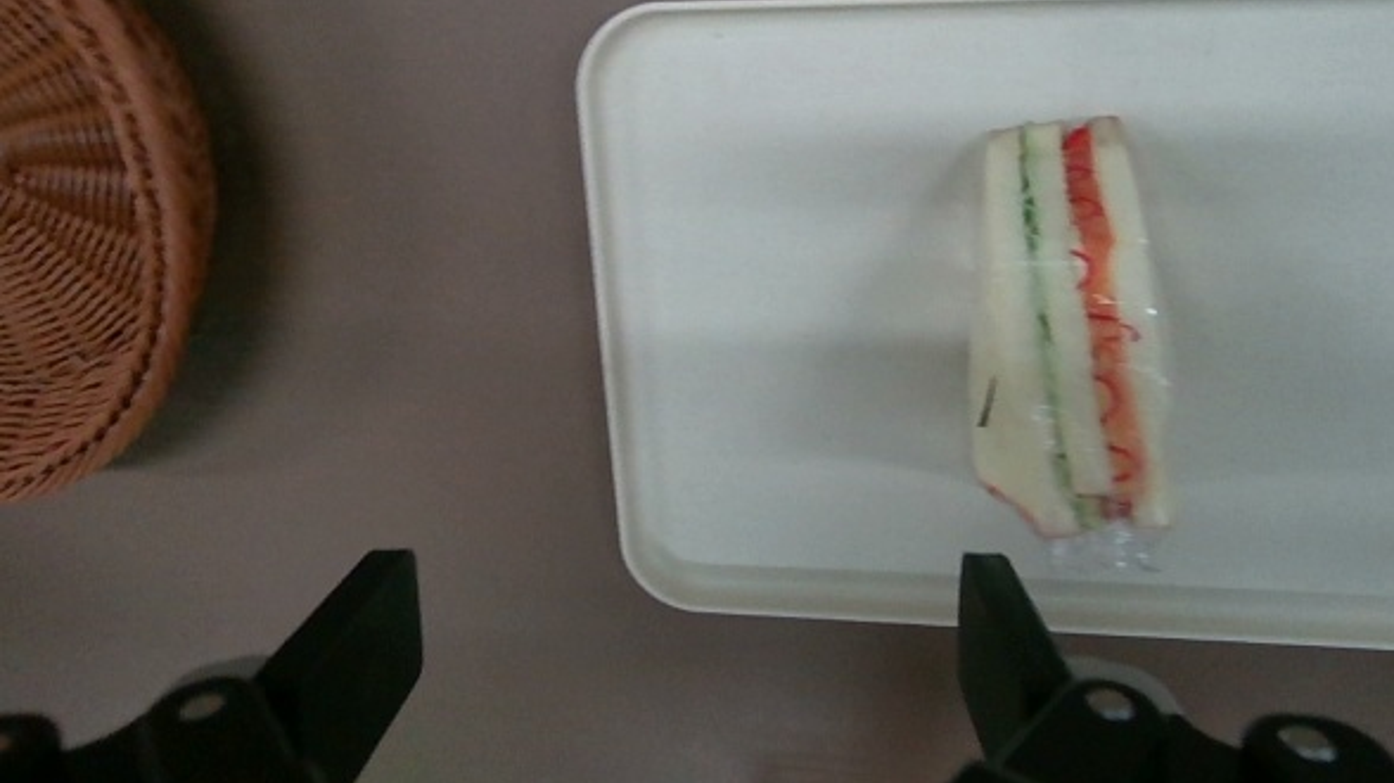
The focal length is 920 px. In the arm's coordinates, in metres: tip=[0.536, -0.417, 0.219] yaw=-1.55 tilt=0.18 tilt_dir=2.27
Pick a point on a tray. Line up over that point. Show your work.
Tray: pixel (783, 283)
Going straight down, the gripper lands at: (808, 251)
Gap right in the picture ≈ -0.010 m
Gap up in the picture ≈ -0.014 m
Picture right, in the arm's axes = (cos(yaw), sin(yaw)) = (cos(-1.55), sin(-1.55)) = (0.021, -1.000)
Picture up, in the arm's axes = (-sin(yaw), cos(yaw)) = (1.000, 0.021)
Move = gap right × picture right + gap up × picture up = -0.010 × (0.021, -1.000) + (-0.014) × (1.000, 0.021) = (-0.014, 0.010) m
Goal = tip + move = (0.536, -0.417) + (-0.014, 0.010) = (0.522, -0.407) m
Length of the move = √((-0.014)² + 0.010²) = 0.017 m
Lined up already (within 0.02 m)? 0.017 < 0.02, so yes
